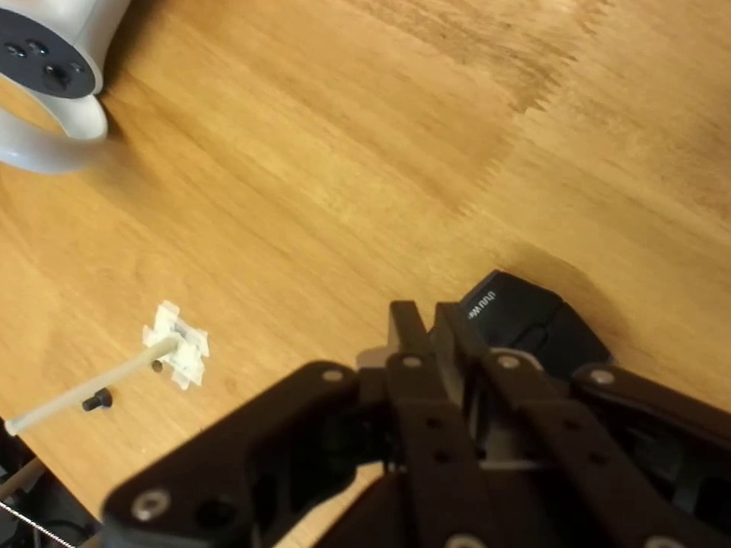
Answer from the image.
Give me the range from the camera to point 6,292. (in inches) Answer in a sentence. The depth of point 6,292 is 15.1 inches.
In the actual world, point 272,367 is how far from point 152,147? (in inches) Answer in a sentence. Between point 272,367 and point 152,147, the distance is 5.4 inches.
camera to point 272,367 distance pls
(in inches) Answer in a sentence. The distance from the camera to point 272,367 comes out to 11.7 inches.
